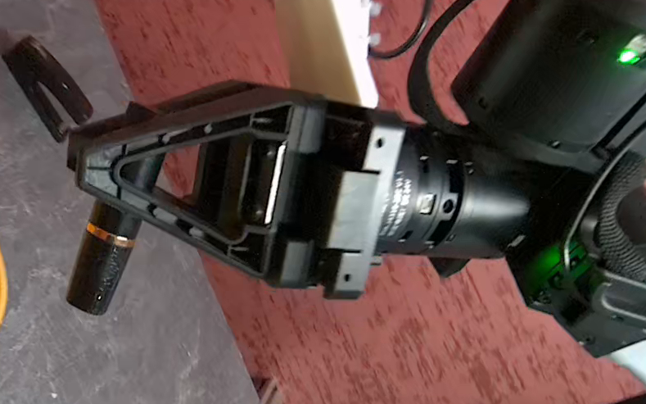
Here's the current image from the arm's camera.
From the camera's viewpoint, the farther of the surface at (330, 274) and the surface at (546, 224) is the surface at (546, 224).
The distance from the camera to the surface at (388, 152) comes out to 20.4 cm.
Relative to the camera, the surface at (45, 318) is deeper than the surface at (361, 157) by 23.3 cm.
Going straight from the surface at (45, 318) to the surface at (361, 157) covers 35.9 cm.
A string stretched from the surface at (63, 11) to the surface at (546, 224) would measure 61.5 cm.
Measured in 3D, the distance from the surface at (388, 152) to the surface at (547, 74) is 7.1 cm.
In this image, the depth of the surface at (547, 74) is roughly 23.9 cm.
